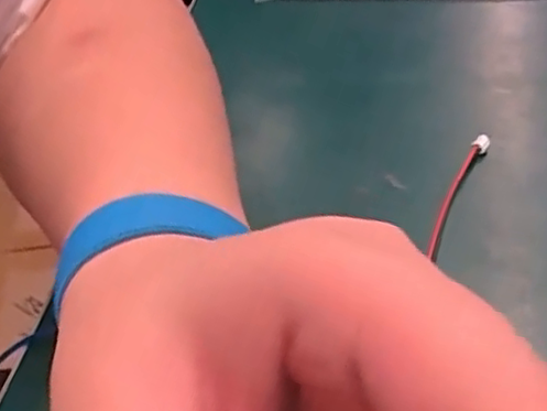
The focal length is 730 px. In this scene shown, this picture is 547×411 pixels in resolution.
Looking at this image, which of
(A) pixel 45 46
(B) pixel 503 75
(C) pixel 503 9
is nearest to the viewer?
(A) pixel 45 46

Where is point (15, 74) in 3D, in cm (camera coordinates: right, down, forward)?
(-9.1, -4.6, 26.1)

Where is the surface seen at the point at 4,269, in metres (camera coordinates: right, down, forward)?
(-0.283, 0.067, 0.787)

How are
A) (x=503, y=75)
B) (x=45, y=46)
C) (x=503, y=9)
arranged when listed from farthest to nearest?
(x=503, y=9) > (x=503, y=75) > (x=45, y=46)

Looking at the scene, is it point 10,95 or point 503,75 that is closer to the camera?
point 10,95

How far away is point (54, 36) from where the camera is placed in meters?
0.251

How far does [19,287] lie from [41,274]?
25 millimetres

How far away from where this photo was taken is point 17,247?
0.794 m

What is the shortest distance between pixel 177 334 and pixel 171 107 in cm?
13.5

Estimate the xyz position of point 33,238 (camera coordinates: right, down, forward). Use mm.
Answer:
(-254, 35, 788)

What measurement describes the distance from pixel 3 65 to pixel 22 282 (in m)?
0.549

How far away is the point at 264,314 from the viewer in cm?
10.3

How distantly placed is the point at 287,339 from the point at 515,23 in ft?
0.963

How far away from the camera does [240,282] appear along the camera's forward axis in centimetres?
10.8

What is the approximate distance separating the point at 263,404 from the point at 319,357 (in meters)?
0.014

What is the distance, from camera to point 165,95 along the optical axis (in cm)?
23.5

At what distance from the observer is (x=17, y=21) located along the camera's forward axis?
0.268m

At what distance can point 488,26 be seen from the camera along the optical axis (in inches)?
13.88

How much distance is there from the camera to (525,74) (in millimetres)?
317

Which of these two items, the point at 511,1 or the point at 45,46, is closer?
the point at 45,46

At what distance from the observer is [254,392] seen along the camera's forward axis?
10.4cm

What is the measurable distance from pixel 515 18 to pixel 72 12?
0.216 meters
